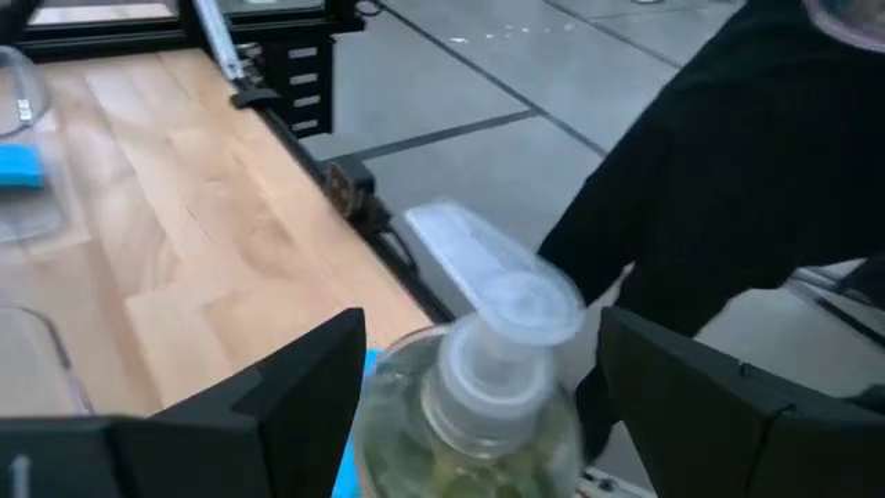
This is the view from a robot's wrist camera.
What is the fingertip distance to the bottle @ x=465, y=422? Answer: 2.2cm
